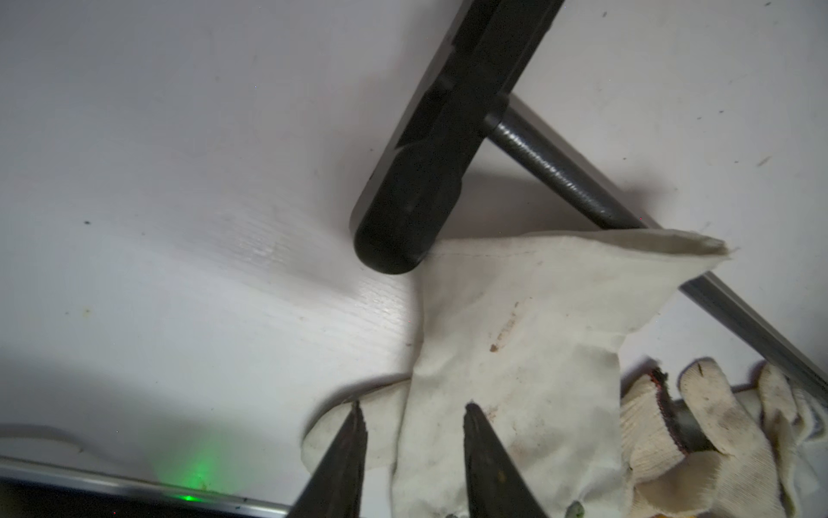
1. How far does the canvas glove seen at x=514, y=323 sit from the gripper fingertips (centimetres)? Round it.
Something like 6 cm.
